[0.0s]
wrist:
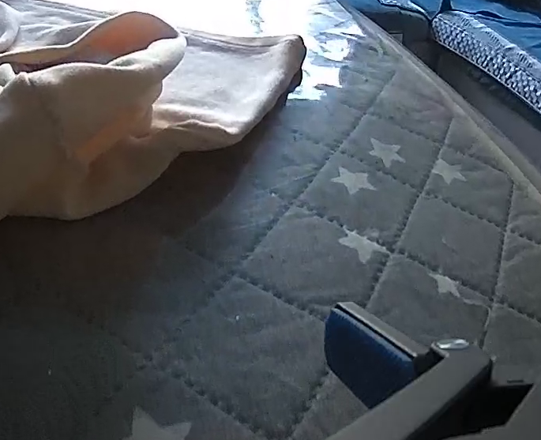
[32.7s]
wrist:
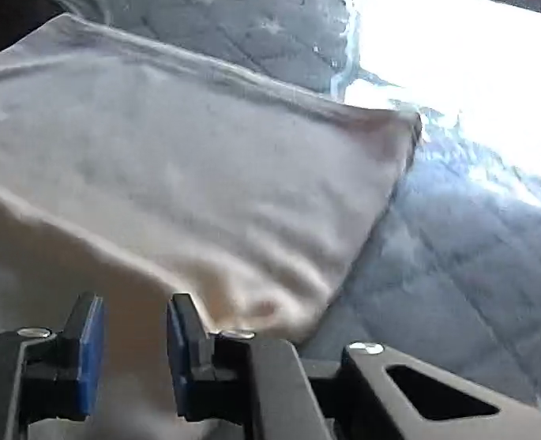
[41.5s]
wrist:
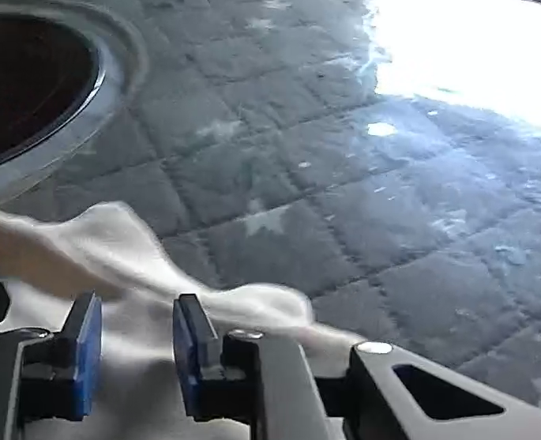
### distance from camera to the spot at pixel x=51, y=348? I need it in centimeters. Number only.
9.5

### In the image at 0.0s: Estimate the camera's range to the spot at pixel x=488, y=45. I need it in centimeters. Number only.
146.7

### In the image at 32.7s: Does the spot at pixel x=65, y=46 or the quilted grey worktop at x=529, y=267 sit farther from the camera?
spot at pixel x=65, y=46

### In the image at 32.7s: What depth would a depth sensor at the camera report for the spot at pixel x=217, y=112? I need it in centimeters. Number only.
34.6

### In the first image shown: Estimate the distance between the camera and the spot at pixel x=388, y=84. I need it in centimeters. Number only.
39.4

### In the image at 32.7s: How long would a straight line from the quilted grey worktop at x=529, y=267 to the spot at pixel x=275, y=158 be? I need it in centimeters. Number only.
15.0

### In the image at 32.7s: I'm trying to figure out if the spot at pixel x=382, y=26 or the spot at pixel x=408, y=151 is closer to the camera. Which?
spot at pixel x=408, y=151

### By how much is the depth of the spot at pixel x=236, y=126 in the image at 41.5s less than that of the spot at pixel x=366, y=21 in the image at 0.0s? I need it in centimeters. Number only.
17.9

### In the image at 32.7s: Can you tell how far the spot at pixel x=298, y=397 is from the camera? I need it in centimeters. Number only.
8.3

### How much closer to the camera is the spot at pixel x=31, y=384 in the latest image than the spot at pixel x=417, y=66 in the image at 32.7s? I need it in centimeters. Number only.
35.6

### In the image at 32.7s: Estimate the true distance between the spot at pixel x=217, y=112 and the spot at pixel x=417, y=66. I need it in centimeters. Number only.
18.6

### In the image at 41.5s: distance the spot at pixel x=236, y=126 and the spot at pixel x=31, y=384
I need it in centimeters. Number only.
24.3

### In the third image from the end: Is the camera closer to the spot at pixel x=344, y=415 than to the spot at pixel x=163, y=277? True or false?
True.

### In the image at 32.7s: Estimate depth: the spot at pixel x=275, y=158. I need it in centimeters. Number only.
31.7

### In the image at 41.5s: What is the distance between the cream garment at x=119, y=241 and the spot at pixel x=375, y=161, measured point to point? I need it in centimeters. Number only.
14.8

